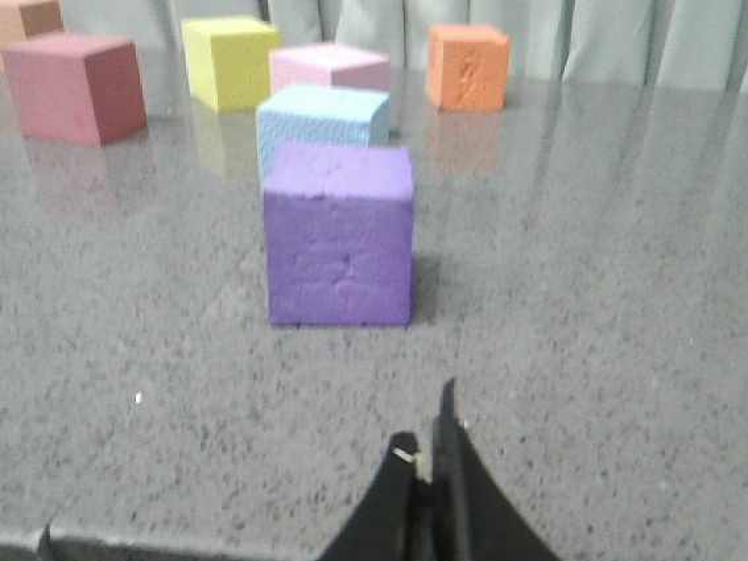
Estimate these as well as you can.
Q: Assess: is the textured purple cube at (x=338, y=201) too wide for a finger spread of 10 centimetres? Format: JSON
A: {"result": false}
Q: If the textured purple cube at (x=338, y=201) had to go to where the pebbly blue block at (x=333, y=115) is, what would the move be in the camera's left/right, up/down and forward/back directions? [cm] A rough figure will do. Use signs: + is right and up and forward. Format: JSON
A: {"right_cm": -1, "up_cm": 6, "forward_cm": 9}
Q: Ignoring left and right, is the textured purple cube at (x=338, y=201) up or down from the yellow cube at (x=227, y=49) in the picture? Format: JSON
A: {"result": "down"}
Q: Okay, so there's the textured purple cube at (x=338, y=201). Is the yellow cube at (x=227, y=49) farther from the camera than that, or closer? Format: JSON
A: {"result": "farther"}
